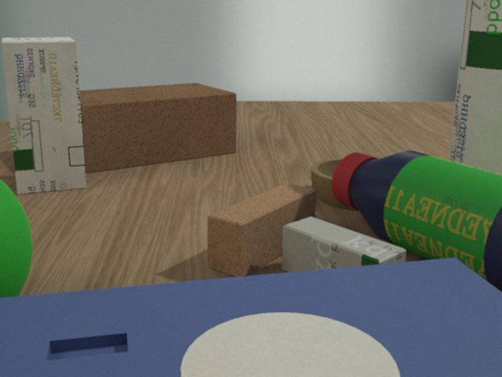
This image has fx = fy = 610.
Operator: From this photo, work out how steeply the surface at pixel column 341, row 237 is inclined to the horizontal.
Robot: roughly 0°
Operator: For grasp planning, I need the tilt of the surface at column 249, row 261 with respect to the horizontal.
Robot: roughly 90°
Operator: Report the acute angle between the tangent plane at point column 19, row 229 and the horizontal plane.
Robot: roughly 76°
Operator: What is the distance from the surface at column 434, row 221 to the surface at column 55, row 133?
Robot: roughly 23.4 cm
